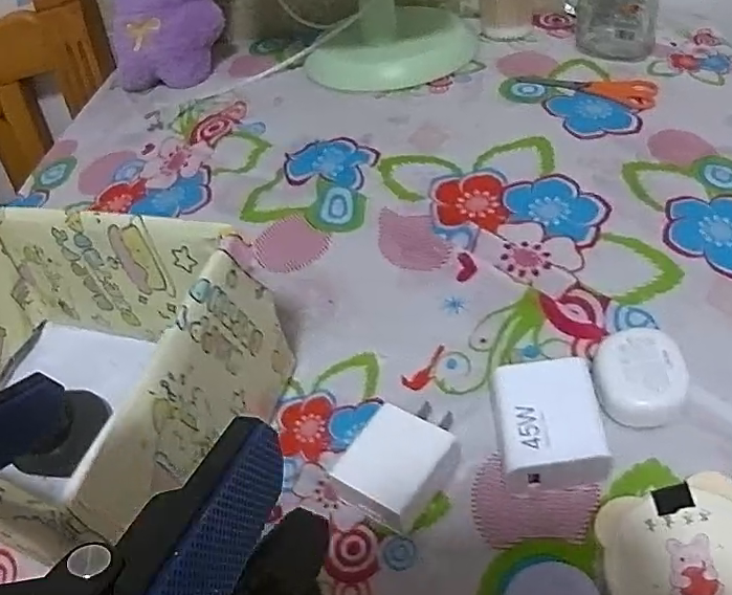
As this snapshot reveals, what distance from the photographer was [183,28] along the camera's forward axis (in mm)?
605

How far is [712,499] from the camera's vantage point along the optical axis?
0.789 feet

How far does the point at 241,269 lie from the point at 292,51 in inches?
17.64

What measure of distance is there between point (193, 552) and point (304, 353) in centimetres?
27.1

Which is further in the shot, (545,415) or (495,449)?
(495,449)

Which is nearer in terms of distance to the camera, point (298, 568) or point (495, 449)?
point (298, 568)

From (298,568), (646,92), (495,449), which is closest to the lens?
(298,568)

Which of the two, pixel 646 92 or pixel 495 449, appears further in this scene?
pixel 646 92

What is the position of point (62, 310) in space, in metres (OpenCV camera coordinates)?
(-0.192, 0.011, 0.372)

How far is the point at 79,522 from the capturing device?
194 mm

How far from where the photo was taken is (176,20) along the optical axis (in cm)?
60.0

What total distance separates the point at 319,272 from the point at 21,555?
24.7 cm

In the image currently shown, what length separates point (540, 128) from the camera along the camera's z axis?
47.9cm

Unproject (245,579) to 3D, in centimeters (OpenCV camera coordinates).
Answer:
(-2.4, 5.0, 10.8)

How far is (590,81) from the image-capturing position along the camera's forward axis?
52.7cm

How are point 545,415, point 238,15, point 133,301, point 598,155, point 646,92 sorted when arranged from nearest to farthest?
point 545,415
point 133,301
point 598,155
point 646,92
point 238,15

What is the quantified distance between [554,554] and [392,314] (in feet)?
0.540

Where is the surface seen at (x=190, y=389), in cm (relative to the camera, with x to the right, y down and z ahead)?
(-7.2, 3.7, 25.2)

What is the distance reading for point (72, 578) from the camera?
0.076 m

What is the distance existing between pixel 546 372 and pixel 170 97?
0.508 meters

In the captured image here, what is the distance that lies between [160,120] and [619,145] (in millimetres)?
423

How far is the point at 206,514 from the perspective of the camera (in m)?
0.091

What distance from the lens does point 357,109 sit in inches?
21.31
